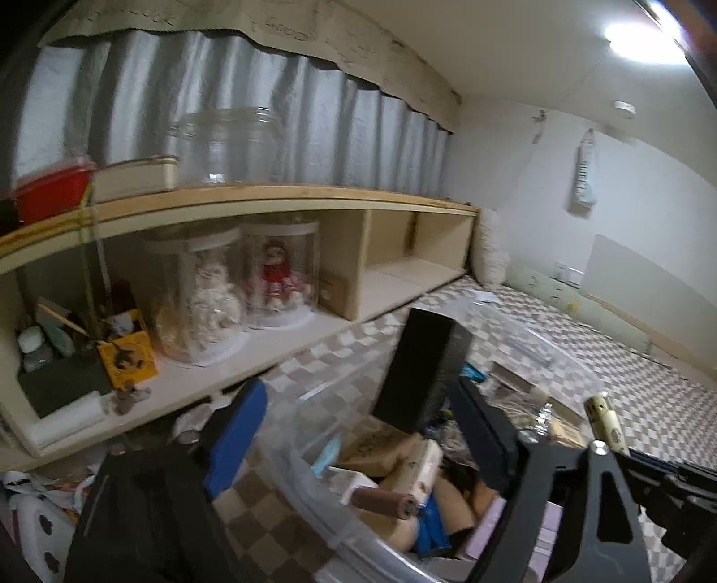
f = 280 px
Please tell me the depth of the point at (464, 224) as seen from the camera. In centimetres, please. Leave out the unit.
102.8
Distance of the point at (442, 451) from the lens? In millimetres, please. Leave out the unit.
208
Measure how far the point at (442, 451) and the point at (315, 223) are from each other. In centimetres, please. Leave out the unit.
44.7
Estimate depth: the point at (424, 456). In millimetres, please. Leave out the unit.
179
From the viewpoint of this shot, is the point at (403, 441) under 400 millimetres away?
yes
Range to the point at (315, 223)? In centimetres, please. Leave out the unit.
51.3
